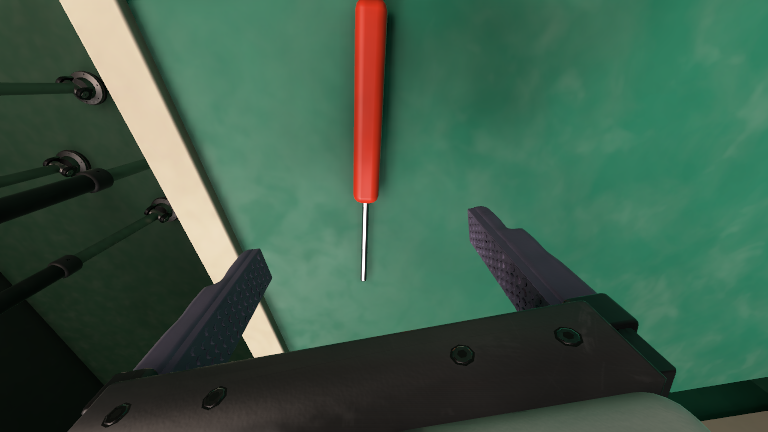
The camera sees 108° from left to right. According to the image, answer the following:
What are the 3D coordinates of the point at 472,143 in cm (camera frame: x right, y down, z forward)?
(6.2, -5.1, 19.7)

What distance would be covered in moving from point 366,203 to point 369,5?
11.8 centimetres

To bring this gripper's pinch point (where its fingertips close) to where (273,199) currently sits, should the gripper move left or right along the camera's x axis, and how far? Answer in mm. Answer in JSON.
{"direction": "left", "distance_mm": 72}

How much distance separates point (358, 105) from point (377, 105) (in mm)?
12

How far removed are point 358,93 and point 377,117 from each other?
0.058 feet

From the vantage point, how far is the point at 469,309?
25.9 centimetres

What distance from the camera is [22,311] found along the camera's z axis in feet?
3.887

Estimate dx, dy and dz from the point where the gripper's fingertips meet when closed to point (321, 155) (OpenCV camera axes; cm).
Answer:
(-3.4, -5.8, 4.5)

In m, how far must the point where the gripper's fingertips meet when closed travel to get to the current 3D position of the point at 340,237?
0.076

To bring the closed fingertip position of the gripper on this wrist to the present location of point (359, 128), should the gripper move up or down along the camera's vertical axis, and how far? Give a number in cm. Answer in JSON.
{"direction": "up", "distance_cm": 7.0}

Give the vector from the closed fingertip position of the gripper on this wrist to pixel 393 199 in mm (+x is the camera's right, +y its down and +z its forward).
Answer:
(17, -28, 60)

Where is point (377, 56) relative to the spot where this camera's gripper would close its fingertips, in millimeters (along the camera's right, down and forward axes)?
(6, -106, 8)

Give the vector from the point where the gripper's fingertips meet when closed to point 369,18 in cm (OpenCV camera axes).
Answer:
(0.2, -12.2, 0.0)

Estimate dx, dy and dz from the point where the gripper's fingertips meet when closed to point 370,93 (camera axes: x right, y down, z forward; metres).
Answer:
(0.002, -0.088, 0.015)

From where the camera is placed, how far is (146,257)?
45.07 inches

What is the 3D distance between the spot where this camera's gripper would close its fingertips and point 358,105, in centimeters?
8.5

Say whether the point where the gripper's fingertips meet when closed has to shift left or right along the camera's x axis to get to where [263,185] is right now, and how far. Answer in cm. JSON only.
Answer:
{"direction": "left", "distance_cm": 7.8}

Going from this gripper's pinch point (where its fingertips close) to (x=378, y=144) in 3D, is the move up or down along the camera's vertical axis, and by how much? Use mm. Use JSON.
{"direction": "up", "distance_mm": 61}

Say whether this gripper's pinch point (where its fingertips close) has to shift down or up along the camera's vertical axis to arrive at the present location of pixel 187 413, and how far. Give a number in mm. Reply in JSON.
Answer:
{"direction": "down", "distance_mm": 23}

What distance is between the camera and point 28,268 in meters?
1.142
